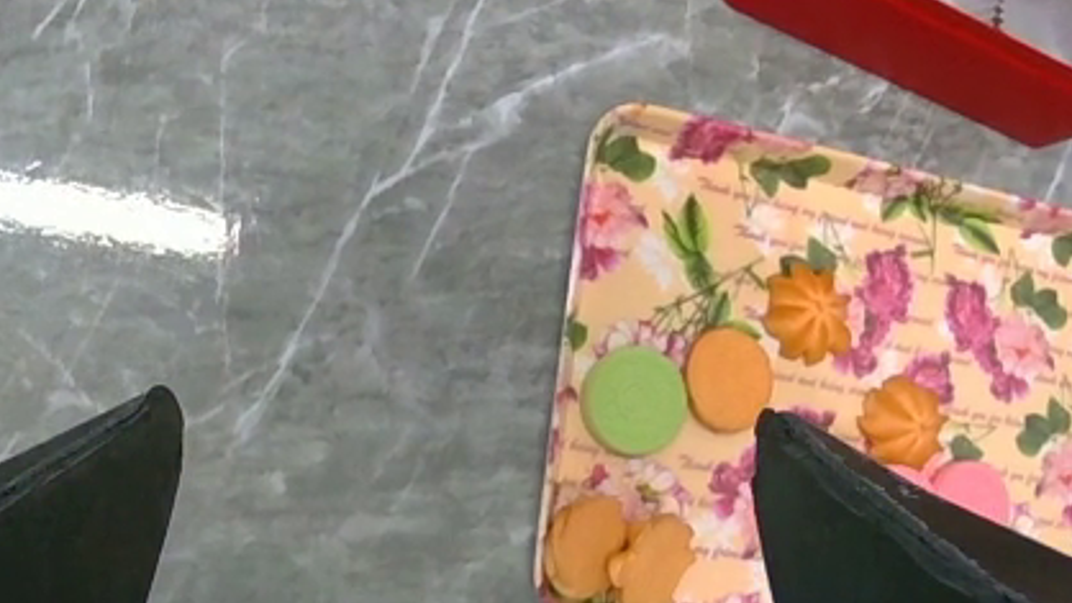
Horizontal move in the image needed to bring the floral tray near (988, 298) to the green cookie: left.
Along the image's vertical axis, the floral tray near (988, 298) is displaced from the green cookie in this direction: up.
